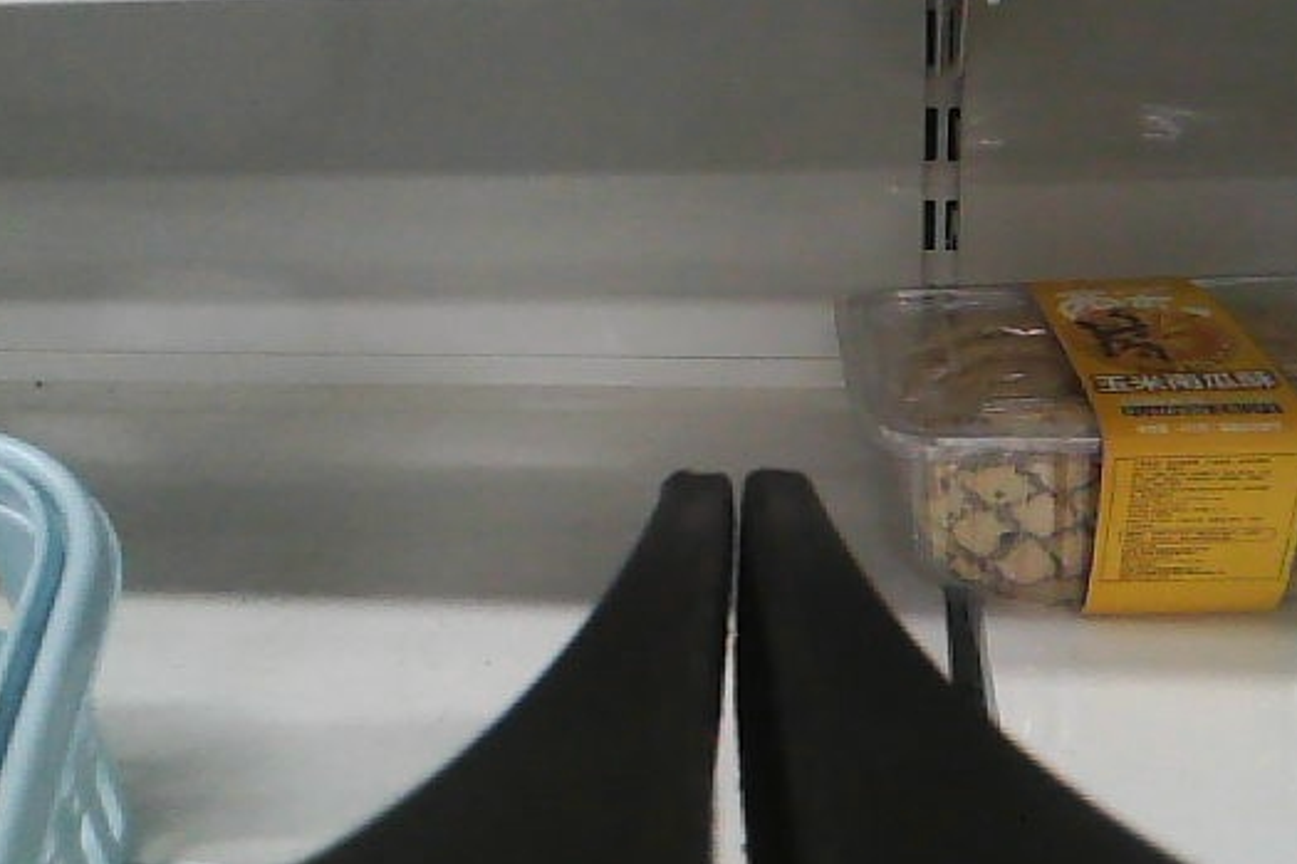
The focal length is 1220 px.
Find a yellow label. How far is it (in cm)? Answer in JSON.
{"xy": [1137, 441], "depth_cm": 42.8}
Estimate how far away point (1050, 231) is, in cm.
63.0
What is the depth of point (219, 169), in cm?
67.8
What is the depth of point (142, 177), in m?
0.685
